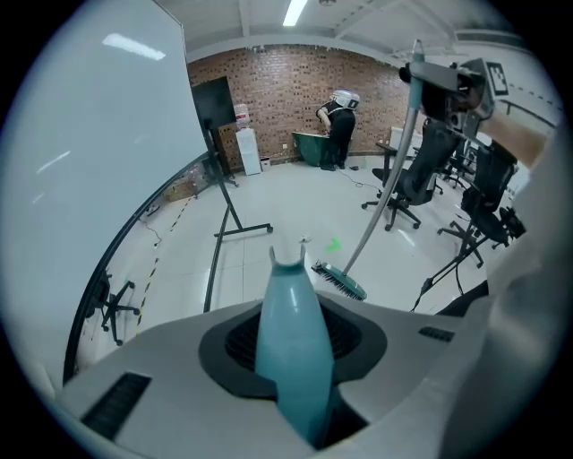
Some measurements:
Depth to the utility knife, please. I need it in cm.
Not in this picture.
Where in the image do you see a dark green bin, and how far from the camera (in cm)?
313,149, 223 cm
